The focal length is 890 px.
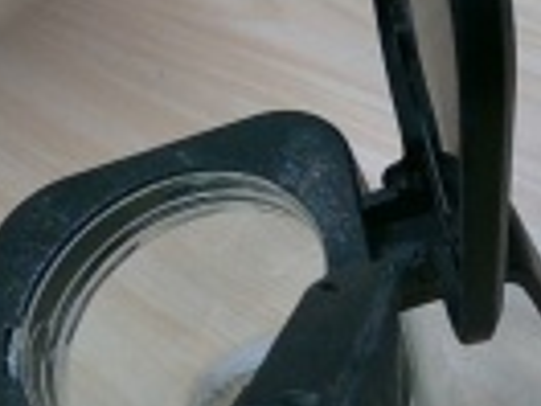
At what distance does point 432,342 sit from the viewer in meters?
0.231

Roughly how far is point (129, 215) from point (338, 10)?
0.516ft

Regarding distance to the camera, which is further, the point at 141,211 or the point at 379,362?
the point at 141,211

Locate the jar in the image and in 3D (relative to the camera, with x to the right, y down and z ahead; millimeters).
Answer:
(157, 330), at (-30, 36, 268)

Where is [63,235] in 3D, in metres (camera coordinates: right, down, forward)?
(-0.037, 0.007, 0.183)

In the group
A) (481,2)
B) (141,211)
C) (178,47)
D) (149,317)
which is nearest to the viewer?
(481,2)

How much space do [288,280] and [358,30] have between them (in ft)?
0.318

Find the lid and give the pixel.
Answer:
(448, 51)

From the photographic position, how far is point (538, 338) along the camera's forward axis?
221mm

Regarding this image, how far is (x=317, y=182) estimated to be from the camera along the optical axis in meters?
0.168

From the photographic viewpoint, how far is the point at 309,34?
31.6 centimetres

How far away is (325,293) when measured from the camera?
3.78 inches

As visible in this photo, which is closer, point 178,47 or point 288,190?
point 288,190

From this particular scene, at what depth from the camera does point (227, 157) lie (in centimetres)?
17.9

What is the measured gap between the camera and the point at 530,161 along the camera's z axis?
25.2 cm

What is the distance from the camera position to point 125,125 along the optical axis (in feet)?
1.057

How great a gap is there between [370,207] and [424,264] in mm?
18

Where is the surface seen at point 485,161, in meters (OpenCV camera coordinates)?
(0.021, -0.004, 0.088)

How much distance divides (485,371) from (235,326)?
0.242 ft
